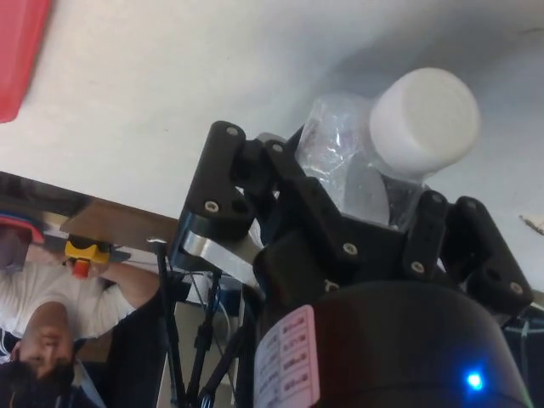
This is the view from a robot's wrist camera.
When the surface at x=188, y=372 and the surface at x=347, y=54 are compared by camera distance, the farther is the surface at x=188, y=372.
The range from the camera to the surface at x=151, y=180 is 525 mm.
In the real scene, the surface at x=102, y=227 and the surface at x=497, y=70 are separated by 893 mm, point to point.
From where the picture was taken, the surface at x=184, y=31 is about 261 mm away.
